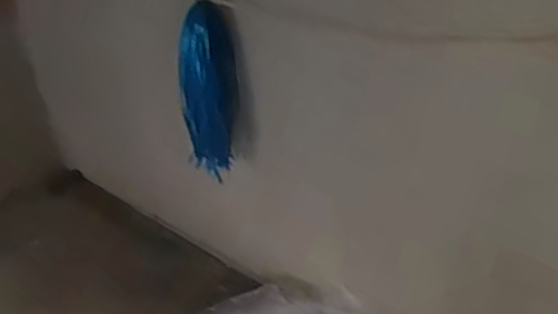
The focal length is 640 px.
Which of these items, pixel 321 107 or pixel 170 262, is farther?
pixel 170 262

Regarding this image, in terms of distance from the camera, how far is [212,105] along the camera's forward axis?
133.9cm

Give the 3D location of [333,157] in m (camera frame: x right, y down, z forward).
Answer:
(0.125, 0.000, 1.477)

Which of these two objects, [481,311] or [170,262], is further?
[170,262]

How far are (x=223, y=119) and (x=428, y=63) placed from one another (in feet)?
1.557

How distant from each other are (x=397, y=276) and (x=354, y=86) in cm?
43.8

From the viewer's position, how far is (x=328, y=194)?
1484mm

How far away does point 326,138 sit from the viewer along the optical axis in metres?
1.470

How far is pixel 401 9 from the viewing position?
4.652ft

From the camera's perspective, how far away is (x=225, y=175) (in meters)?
1.438

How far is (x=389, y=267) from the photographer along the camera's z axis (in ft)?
4.801

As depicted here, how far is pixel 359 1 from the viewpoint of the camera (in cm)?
140.7

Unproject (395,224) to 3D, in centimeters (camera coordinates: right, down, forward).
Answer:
(26.6, 15.3, 147.9)

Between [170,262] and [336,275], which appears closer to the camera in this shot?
[336,275]

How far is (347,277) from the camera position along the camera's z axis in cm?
148.5

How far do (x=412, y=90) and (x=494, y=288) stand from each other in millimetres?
465

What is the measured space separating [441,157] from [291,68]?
39.5cm

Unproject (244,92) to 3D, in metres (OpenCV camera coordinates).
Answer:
(-0.074, -0.137, 1.381)

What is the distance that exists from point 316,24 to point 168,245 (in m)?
0.740

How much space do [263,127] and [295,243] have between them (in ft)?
0.945

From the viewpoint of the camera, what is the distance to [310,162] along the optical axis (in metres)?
1.475
